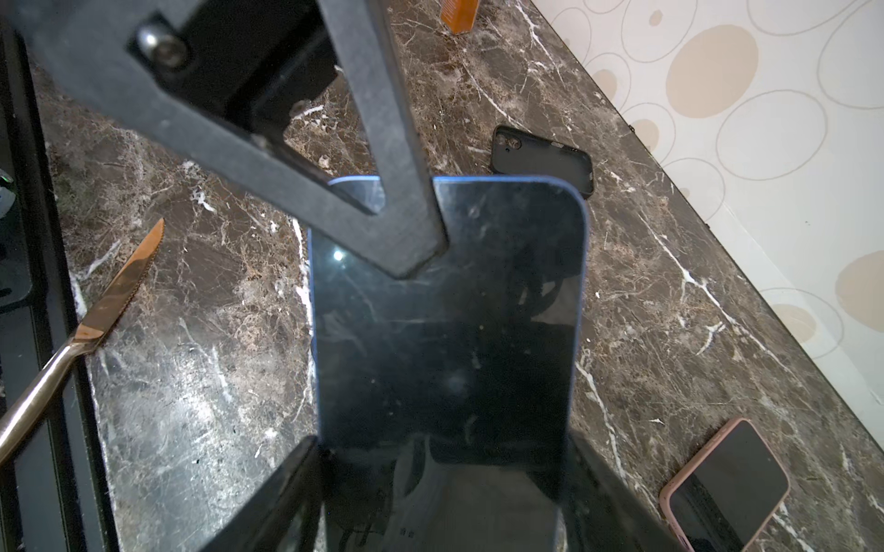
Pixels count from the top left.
### Is the phone case at pixel (725,430) left or right of the gripper, and by how much?
(A) right by 0.308 m
(B) left by 0.308 m
A

### fingertips to the phone case at pixel (725,430), forward component along the gripper's axis only?
(A) 0.076 m
(B) 0.160 m
(C) 0.710 m
(D) 0.337 m
B

